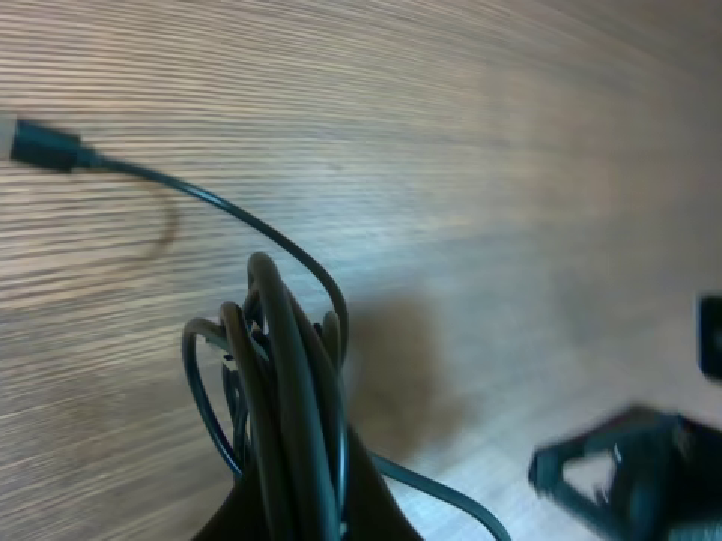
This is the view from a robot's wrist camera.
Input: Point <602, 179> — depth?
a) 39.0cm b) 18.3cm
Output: a
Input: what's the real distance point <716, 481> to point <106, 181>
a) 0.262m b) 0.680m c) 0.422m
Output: a
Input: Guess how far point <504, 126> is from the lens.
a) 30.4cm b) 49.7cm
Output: a
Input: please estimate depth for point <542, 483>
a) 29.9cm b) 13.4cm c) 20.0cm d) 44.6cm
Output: c
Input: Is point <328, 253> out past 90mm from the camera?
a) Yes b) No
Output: a
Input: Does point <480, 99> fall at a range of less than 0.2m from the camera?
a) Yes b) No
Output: b
